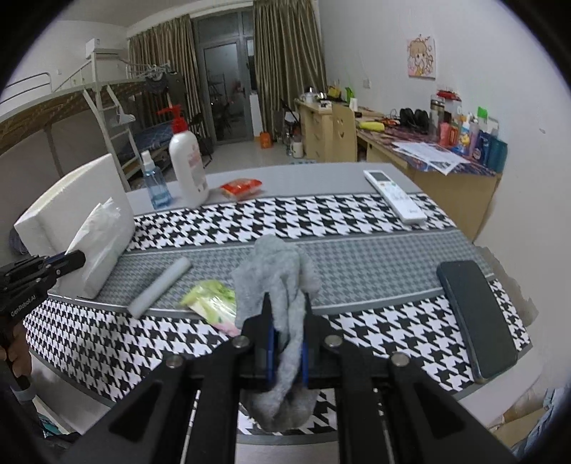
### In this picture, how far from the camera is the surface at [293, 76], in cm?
285.5cm, roughly.

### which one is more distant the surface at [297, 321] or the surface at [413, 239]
My answer is the surface at [413, 239].

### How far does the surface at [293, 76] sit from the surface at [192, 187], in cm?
I'd say 364.1cm.

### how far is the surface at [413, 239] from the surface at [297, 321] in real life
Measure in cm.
Around 27.0cm, point to point.

